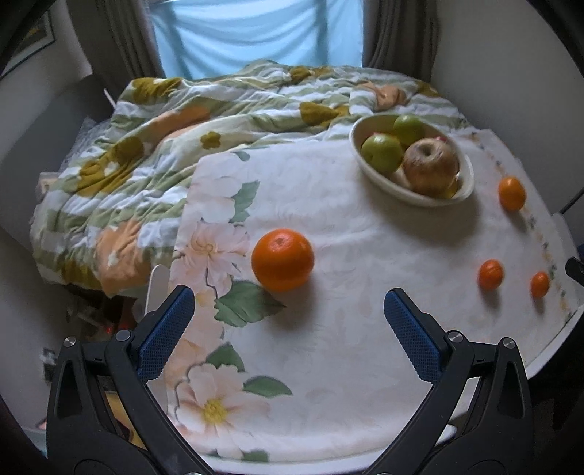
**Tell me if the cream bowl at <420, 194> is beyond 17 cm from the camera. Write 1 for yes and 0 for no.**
1

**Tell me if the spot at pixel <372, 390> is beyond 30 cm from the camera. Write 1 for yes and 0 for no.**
0

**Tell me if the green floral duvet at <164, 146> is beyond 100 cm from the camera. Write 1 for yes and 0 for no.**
0

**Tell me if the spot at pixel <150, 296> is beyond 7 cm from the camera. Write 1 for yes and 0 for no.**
1

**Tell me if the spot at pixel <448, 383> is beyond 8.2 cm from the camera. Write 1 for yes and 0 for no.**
0

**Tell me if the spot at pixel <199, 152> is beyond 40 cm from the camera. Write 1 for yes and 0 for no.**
1

